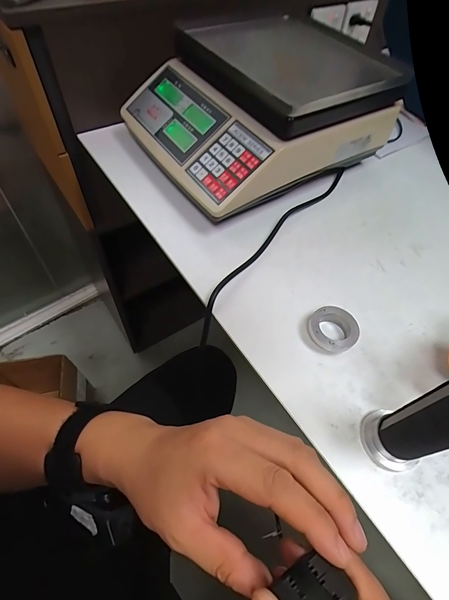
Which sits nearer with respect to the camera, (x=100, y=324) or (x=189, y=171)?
(x=189, y=171)

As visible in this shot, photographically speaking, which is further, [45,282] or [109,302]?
[109,302]

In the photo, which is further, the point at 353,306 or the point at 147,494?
the point at 353,306

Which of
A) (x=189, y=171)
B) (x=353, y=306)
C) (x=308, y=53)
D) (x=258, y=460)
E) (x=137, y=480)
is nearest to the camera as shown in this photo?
(x=258, y=460)

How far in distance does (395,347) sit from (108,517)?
0.311 m

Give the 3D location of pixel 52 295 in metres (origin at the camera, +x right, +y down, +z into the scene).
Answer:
(-0.629, -0.018, 1.201)

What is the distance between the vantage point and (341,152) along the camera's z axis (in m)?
0.439

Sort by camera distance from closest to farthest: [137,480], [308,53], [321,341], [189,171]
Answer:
[137,480], [321,341], [189,171], [308,53]

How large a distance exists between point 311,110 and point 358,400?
0.311 meters

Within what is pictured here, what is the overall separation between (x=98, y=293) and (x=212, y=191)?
96.4 centimetres

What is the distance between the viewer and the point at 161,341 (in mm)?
1121

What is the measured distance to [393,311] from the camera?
37.4cm

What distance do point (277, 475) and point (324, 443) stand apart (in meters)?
0.128

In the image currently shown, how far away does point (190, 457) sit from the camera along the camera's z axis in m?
0.191

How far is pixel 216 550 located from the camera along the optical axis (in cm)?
18.3

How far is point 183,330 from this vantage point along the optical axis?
113.5cm

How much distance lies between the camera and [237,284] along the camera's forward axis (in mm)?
373

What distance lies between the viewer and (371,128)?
446mm

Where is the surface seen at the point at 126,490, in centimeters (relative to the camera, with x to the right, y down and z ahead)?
(-6.5, 12.6, 21.7)

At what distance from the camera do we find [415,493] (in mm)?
269

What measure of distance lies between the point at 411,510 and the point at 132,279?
738mm

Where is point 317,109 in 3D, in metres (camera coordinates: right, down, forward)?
(0.105, -0.214, 0.369)

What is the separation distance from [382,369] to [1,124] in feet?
2.935
